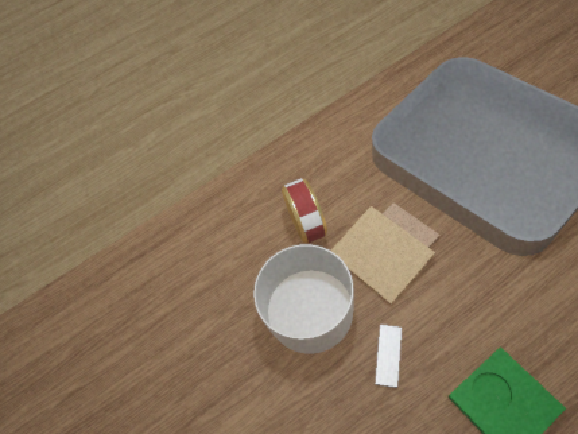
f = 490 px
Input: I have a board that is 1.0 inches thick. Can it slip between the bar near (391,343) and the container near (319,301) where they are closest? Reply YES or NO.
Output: YES
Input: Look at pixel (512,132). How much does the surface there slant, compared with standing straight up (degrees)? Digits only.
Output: 90
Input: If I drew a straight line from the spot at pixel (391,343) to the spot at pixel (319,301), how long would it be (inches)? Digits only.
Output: 4.0
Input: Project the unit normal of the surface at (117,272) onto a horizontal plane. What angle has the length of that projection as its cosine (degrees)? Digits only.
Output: 90
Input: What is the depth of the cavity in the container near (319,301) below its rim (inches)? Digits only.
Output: 2.7
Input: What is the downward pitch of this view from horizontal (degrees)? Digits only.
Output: 59
